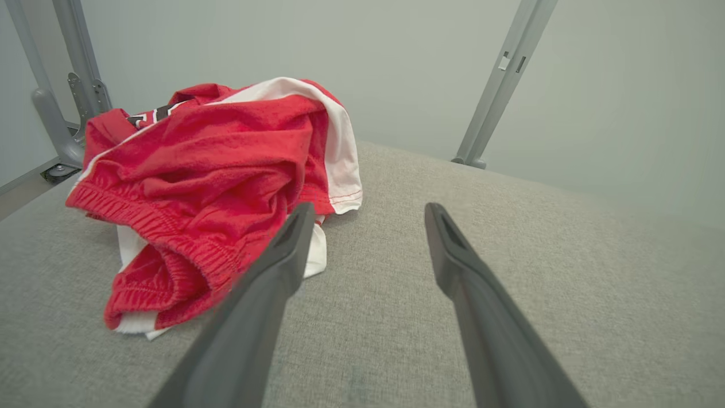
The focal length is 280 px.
[INFO] camera range to the spot at (172, 213): 6.4 inches
[INFO] farther from lens, the spot at (564, 47) or the spot at (241, 138): The spot at (564, 47)
[INFO] the spot at (172, 213) ↔ the spot at (155, 220) distance: 0.4 inches
